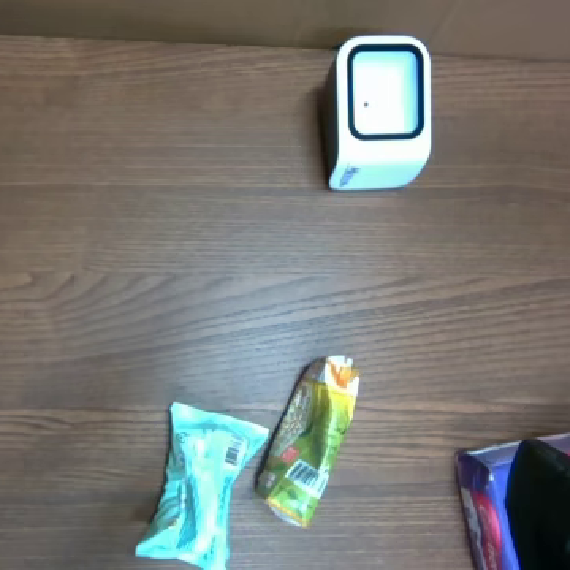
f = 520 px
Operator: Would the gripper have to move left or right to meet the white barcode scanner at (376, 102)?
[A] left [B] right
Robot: B
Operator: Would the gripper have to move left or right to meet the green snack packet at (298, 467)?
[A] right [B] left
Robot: A
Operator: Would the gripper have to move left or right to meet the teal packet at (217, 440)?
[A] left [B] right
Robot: A
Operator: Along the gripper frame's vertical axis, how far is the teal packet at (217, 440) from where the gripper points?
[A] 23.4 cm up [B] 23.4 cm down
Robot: B
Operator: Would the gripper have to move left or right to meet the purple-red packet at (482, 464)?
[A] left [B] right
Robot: B
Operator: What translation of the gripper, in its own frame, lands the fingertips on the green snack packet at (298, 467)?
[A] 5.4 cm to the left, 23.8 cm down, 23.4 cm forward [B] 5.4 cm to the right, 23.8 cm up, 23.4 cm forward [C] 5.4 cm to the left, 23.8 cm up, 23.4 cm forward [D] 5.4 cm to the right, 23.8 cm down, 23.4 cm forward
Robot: D
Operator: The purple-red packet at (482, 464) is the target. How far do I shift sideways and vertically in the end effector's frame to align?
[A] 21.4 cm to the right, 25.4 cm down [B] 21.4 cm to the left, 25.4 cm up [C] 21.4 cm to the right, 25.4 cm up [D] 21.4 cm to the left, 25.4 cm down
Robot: A
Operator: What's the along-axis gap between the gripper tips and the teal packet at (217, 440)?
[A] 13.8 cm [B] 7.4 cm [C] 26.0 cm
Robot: C
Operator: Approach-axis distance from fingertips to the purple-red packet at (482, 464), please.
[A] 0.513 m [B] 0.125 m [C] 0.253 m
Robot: C
